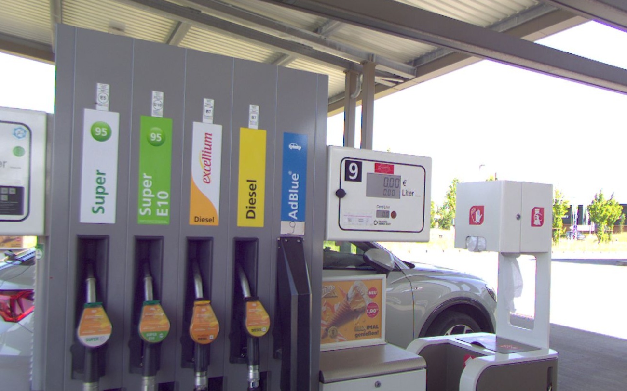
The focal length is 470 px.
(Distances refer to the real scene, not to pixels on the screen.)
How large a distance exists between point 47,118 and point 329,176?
86cm

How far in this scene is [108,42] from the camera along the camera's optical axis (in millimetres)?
1481

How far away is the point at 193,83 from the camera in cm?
145

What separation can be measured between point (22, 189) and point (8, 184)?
0.27m

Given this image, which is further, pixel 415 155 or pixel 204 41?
pixel 415 155

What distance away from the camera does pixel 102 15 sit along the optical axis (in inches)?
60.1

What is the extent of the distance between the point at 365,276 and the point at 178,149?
2332 mm

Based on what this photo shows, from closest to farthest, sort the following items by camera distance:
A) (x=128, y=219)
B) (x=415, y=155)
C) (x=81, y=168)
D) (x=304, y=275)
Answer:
(x=81, y=168) → (x=128, y=219) → (x=415, y=155) → (x=304, y=275)

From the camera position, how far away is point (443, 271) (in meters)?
4.10

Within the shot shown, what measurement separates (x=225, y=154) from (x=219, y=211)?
0.29 metres

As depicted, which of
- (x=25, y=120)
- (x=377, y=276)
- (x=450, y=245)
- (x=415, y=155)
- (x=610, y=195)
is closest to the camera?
(x=25, y=120)

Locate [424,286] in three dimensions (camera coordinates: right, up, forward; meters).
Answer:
(0.89, -0.71, 3.83)

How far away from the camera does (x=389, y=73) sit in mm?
1868

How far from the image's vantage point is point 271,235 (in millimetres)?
1636

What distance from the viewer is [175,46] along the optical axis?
1414 millimetres

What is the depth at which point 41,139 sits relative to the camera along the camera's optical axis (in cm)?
125

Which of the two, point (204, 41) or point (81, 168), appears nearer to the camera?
point (81, 168)

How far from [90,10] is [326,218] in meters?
1.04

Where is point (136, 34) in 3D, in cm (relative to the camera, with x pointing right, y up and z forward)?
(-57, 50, 154)

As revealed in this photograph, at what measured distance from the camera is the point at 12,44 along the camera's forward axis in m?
1.36

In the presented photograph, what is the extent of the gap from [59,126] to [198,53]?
0.45 metres

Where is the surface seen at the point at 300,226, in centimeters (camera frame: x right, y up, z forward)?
(-5, -10, 163)

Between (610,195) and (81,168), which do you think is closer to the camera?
(81,168)
